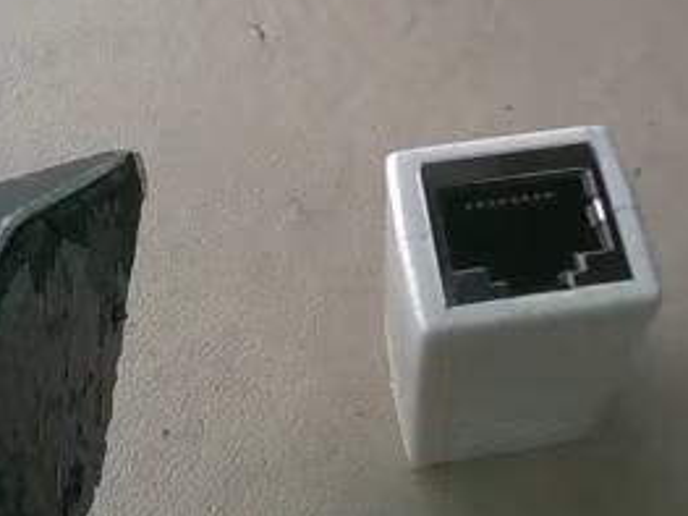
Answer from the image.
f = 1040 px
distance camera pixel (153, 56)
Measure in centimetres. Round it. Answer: Approximately 14cm.
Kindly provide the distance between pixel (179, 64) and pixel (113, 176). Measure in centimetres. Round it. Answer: Approximately 5cm.
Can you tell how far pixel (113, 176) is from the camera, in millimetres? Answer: Approximately 97mm.
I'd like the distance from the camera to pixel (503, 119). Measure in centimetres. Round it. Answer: Approximately 13cm.
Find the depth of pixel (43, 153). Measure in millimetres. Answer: Approximately 136mm.
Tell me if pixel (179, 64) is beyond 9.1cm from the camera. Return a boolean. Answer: True
